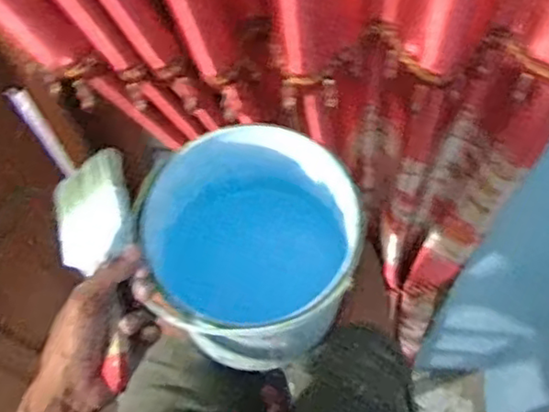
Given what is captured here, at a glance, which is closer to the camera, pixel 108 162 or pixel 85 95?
pixel 108 162

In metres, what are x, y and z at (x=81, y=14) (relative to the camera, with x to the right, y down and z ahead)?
(-0.188, -0.187, 0.634)

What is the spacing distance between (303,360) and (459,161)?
46.7cm

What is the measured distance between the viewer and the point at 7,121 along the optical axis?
3.400 feet

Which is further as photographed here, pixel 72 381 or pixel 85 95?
pixel 85 95

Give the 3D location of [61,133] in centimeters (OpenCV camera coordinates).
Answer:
(-35.8, -12.2, 109.8)

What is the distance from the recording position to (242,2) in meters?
0.663

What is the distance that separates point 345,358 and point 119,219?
0.952ft

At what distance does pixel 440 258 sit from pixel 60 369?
103.7 cm

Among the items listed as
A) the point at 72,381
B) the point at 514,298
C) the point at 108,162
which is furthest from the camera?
the point at 514,298

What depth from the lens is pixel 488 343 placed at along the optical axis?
2202 mm

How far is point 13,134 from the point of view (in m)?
1.056

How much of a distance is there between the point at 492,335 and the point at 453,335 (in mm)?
132

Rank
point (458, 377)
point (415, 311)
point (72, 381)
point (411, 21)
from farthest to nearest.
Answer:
point (458, 377) → point (415, 311) → point (411, 21) → point (72, 381)

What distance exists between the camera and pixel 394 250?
1242 mm

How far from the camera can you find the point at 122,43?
678 mm

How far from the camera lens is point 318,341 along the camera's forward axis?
672 mm

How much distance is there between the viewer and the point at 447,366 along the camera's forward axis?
2.338 metres

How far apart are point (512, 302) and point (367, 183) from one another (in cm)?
116.6

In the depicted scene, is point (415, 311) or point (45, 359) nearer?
point (45, 359)

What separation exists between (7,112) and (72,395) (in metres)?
0.682

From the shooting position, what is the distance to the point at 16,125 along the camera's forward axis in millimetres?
1051

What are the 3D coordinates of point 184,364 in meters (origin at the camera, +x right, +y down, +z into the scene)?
(-0.091, 0.159, 0.658)
